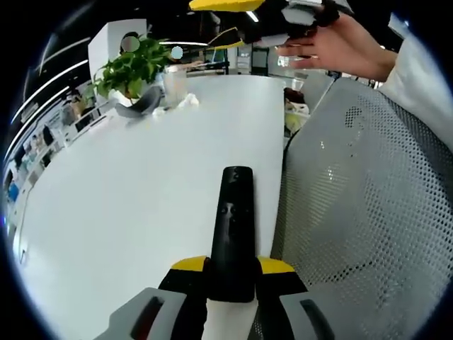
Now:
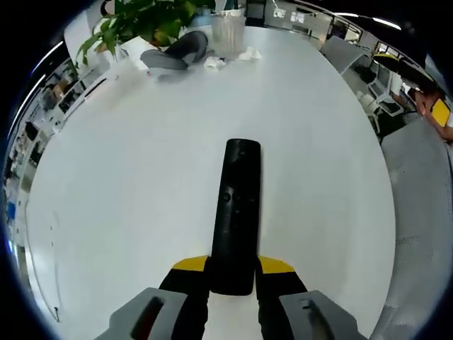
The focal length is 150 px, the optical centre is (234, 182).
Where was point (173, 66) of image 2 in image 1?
[130, 115]
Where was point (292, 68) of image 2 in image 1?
[218, 106]
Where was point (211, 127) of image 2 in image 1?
[124, 153]
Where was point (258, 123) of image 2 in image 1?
[146, 149]
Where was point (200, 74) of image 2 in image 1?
[146, 121]
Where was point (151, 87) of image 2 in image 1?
[119, 129]
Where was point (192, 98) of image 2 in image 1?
[129, 137]
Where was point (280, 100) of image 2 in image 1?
[174, 132]
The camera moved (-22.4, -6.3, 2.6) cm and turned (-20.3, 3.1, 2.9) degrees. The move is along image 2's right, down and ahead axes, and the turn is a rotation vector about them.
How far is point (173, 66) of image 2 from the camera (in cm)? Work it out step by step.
Match in image 1: (130, 115)
Lens distortion: too large to triangulate
Depth by eye ≈ 21.2 cm
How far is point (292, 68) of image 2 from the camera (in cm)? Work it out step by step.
Match in image 1: (218, 106)
Lens distortion: too large to triangulate
Depth by eye ≈ 26.9 cm
